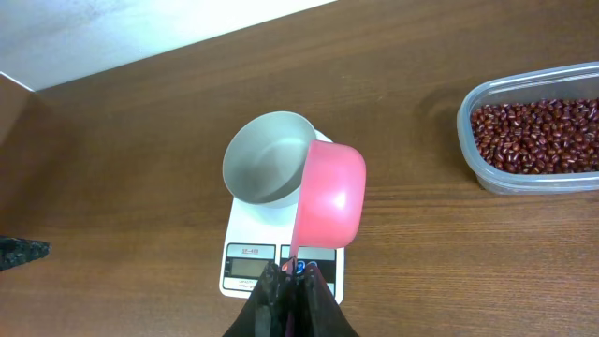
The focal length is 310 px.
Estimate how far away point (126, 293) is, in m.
0.44
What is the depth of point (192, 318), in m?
0.39
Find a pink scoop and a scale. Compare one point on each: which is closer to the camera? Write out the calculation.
Pink scoop: at (333, 178), depth ≈ 10.8 cm
Scale: at (260, 225), depth ≈ 38.2 cm
Depths: 10.8 < 38.2
Closer: pink scoop
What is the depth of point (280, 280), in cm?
7.9
